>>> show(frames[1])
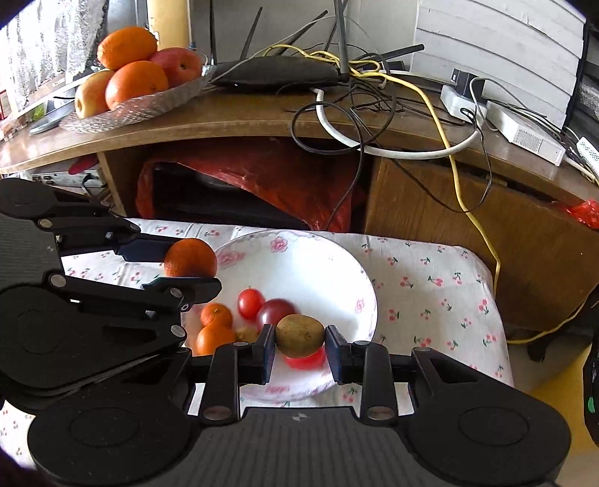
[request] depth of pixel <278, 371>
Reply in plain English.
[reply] Depth: 21.9cm.
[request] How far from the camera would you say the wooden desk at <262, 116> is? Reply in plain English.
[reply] Roughly 25.8cm from the viewpoint.
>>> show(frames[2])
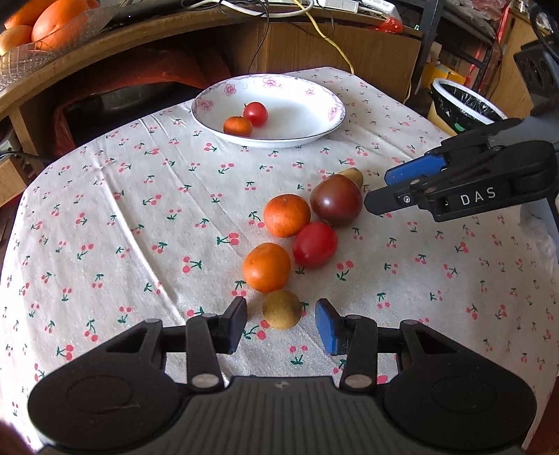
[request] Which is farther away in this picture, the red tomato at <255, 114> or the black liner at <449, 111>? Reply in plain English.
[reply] The farther one is the black liner.
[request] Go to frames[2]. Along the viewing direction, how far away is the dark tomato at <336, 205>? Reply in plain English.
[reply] Its depth is about 18.9cm.
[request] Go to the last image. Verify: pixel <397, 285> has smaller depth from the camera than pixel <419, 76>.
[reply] yep
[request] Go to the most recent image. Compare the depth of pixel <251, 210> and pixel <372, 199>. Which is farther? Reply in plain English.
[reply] I'd go with pixel <251, 210>.
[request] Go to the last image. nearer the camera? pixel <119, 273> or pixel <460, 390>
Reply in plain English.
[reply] It looks like pixel <460, 390> is nearer.
